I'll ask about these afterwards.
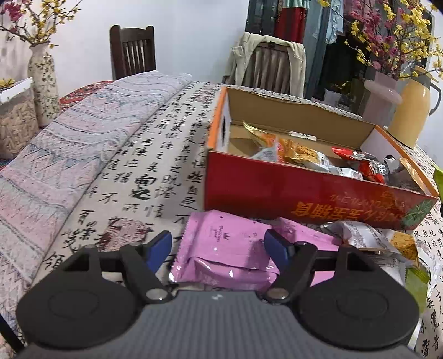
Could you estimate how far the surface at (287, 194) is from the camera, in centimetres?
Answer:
17.6cm.
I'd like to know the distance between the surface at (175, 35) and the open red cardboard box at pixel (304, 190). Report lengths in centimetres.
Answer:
173.5cm.
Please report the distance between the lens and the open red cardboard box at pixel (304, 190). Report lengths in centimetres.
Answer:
17.2cm.
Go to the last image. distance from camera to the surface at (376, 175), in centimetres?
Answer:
22.1cm.
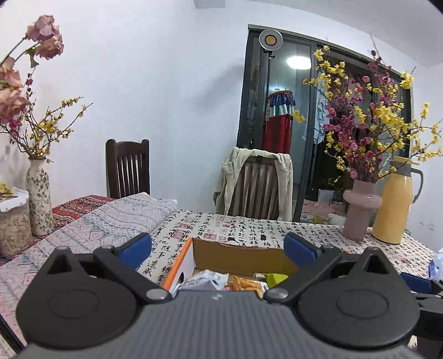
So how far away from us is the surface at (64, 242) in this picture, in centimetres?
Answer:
34.8cm.
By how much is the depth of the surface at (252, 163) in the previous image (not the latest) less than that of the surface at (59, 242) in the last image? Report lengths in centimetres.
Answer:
18.0cm.
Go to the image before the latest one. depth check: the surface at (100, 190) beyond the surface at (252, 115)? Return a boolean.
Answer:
False
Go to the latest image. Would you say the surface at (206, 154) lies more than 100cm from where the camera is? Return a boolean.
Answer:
True
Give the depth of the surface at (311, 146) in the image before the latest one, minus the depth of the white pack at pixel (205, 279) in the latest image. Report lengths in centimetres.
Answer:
12.3cm.
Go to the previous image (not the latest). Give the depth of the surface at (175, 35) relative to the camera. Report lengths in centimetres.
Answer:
133.7cm.
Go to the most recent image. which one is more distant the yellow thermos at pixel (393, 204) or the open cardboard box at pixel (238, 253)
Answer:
The yellow thermos.
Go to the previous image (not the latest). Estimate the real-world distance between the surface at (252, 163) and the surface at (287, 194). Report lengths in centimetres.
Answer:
4.7cm.
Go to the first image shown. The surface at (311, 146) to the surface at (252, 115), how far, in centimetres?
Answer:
12.3cm.
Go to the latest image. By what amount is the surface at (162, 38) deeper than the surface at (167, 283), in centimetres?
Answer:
91.3cm.
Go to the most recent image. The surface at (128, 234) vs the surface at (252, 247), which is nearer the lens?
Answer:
The surface at (252, 247).
